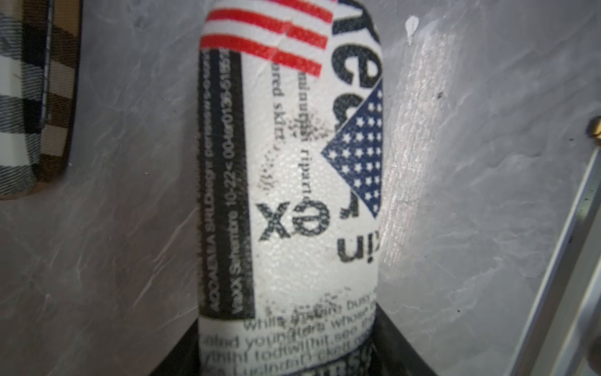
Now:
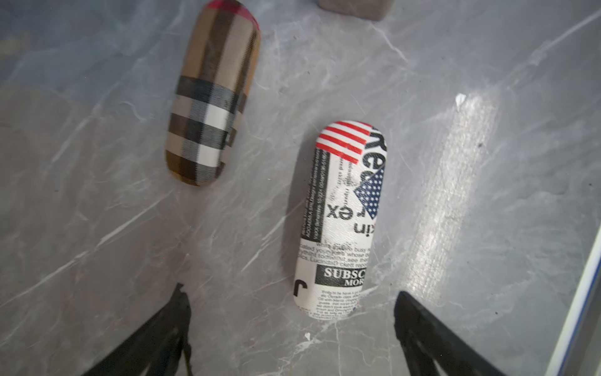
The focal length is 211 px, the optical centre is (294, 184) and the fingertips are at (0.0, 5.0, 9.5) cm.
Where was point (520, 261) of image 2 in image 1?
[486, 246]
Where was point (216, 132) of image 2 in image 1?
[3, 104]
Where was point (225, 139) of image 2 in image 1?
[37, 115]
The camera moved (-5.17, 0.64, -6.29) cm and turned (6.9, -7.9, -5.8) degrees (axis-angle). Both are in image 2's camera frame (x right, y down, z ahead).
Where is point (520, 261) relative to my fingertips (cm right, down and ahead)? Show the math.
Same point in image 1: (486, 246)
Lens distortion: small
With the camera's turn undone = (486, 246) rotated by (-6.9, 7.9, 5.8) degrees = (550, 313)
Parallax in y = 313 - 261 = 52 px
Pixels from centre = 313 - 184 = 129 px
Depth = (focal length × move down - pixels from centre × move ahead) / parallax = (211 × 0.64 - 129 × (-6.29)) / 52 = (135.04 - (-811.41)) / 52 = 946.45 / 52 = 18.2 cm
Right of the camera ≈ 19.6 cm
Down from the camera ≈ 6.2 cm
Offset = (right, down, depth) - fingertips = (19.6, 6.2, 18.2) - (0.0, 5.0, 9.5) = (19.6, 1.2, 8.7) cm
Between the fingers? no
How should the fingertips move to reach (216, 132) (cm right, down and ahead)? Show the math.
Same point in image 1: (3, 104)
Lens distortion: small
With the camera's turn undone = (3, 104) rotated by (-6.9, 7.9, 5.8) degrees = (89, 119)
Parallax in x = 89 - 216 = -127 px
Pixels from centre = 89 - 294 = -205 px
Depth = (focal length × move right - pixels from centre × move ahead) / parallax = (211 × (-5.17) - (-205) × (-6.29)) / (-127) = (-1090.87 - 1289.45) / (-127) = -2380.32 / (-127) = 18.7 cm
Right of the camera ≈ -7.0 cm
Down from the camera ≈ -4.3 cm
Offset = (right, down, depth) - fingertips = (-7.0, -4.3, 18.7) - (0.0, 5.0, 9.5) = (-7.0, -9.3, 9.2) cm
Between the fingers? no
